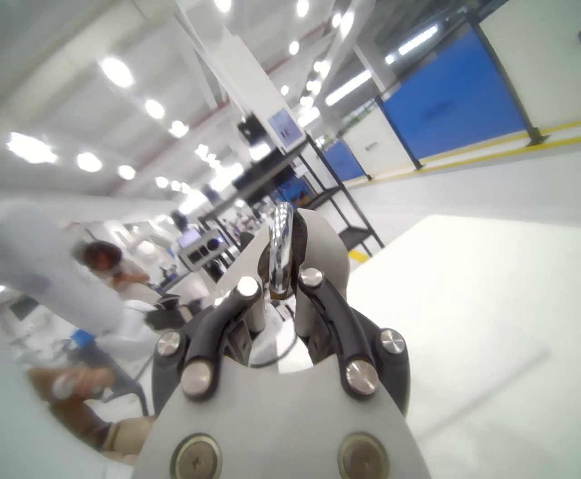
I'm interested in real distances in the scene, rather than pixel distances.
Going straight from pixel (x=257, y=34) to pixel (x=150, y=123) covers two hundred ninety-eight centimetres.
Looking through the camera, pixel (x=410, y=160) is about two hundred ninety-five centimetres away.
The distance from pixel (x=488, y=88) to pixel (x=410, y=160) is one hundred twenty-nine centimetres.
The scene depth at pixel (x=483, y=67) is one hundred fifty-nine centimetres.
The distance from pixel (x=483, y=67) to pixel (x=380, y=267) is two hundred seventeen centimetres.
Pixel (x=488, y=88) has a depth from the camera of one hundred sixty-eight centimetres.
Along the camera's viewing axis, pixel (x=521, y=144) is one hundred seventy centimetres out.
Looking through the camera, pixel (x=380, y=267) is about fifty-nine centimetres away.
